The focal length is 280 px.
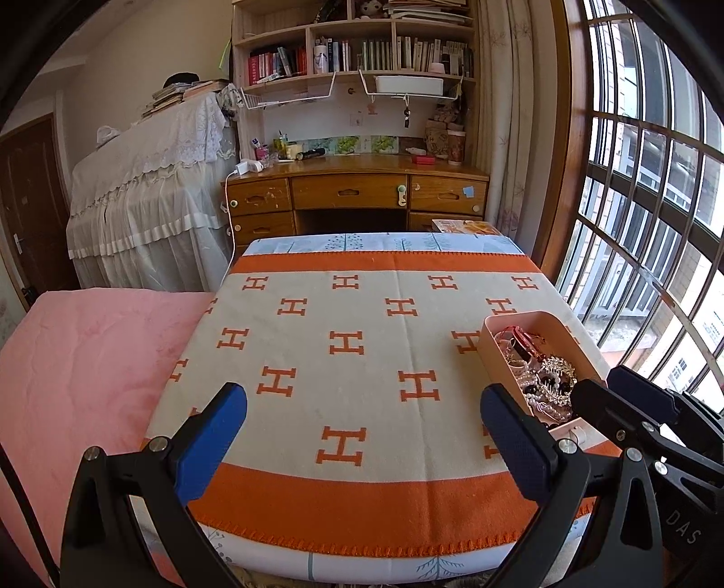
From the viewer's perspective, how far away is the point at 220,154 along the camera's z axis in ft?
3.669

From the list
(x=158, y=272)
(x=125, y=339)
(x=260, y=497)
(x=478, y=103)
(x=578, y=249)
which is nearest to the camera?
(x=260, y=497)

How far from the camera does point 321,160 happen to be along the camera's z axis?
1.283 meters

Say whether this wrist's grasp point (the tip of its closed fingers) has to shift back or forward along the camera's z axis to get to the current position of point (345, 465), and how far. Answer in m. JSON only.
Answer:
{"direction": "forward", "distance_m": 0.115}

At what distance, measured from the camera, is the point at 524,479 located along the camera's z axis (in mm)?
65

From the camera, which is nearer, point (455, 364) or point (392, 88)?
point (455, 364)

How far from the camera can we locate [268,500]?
0.211 meters

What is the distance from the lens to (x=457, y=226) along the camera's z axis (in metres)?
0.936

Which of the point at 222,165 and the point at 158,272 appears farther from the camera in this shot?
the point at 158,272

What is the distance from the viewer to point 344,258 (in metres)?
0.565

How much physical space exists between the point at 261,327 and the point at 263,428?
6.89 inches

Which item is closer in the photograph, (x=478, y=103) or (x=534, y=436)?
(x=534, y=436)

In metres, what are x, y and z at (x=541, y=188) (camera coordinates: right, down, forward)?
(0.683, -0.447, 0.816)

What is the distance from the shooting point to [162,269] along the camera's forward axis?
4.118ft

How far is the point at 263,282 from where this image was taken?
0.510 m

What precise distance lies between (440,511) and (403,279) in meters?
0.383

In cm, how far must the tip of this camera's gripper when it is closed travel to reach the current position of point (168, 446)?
9.0

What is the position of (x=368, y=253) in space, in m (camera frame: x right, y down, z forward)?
(0.016, -0.112, 0.577)

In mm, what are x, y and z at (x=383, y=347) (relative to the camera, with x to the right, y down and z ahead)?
(31, 54, 370)

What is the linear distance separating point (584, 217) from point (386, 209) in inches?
32.37

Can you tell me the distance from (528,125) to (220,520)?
132.7 cm

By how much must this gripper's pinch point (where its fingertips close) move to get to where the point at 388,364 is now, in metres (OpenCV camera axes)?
(0.036, 0.038, 0.216)

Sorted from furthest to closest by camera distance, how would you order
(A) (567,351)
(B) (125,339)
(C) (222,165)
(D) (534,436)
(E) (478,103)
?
(C) (222,165) → (E) (478,103) → (B) (125,339) → (A) (567,351) → (D) (534,436)

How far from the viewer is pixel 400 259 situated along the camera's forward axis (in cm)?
55.3

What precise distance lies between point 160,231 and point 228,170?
1.556 ft

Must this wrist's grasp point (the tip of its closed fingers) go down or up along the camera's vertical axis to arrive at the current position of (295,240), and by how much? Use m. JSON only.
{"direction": "up", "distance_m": 0.194}

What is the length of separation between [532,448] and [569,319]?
45.3cm
